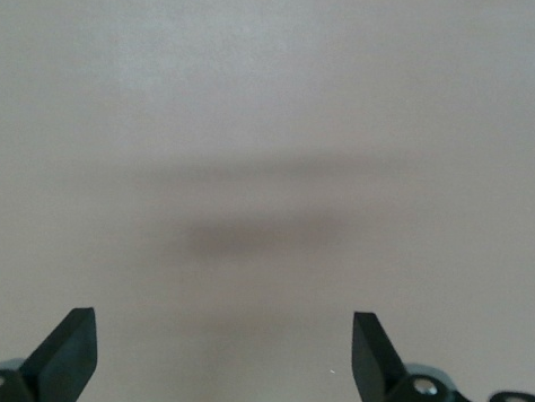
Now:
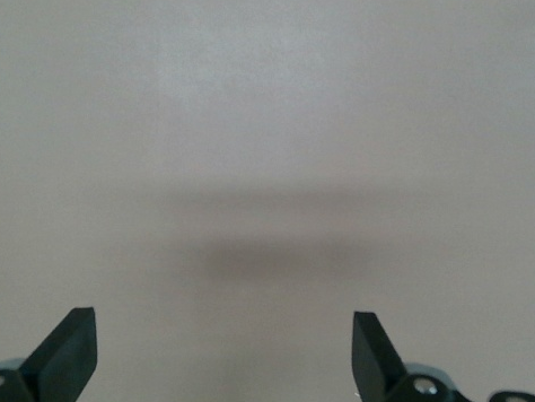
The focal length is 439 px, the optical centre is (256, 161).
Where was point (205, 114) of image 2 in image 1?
[169, 105]
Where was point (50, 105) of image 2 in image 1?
[7, 102]
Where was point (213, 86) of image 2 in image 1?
[176, 76]
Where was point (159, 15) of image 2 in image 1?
[116, 4]
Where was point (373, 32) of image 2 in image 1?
[334, 16]
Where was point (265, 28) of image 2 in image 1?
[226, 15]
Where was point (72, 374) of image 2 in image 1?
on the gripper
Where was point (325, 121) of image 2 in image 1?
[290, 107]
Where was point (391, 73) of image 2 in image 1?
[354, 57]
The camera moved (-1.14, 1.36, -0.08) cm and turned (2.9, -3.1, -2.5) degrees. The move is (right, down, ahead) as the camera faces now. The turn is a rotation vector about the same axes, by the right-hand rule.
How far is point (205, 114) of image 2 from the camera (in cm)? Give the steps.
In image 1: (169, 105)
Lens distortion: small
Corrected for the turn = (169, 105) rotated by (-2.9, 3.1, 2.5) degrees = (196, 125)
Disparity in y = 125 - 114 = 11 px
Pixels from centre = 125 - 161 = -36 px
Depth = (focal length · move down - pixels from centre · move ahead) / disparity = (439 · 1.36 - (-36) · (-0.08)) / 11 = (597.04 - 2.88) / 11 = 594.16 / 11 = 54.0 cm
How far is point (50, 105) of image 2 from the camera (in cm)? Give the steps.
In image 1: (7, 102)
Lens distortion: small
Corrected for the turn = (7, 102) rotated by (-2.9, 3.1, 2.5) degrees = (41, 116)
Disparity in y = 116 - 105 = 11 px
Pixels from centre = 116 - 161 = -45 px
Depth = (focal length · move down - pixels from centre · move ahead) / disparity = (439 · 1.36 - (-45) · (-0.08)) / 11 = (597.04 - 3.6) / 11 = 593.44 / 11 = 53.9 cm
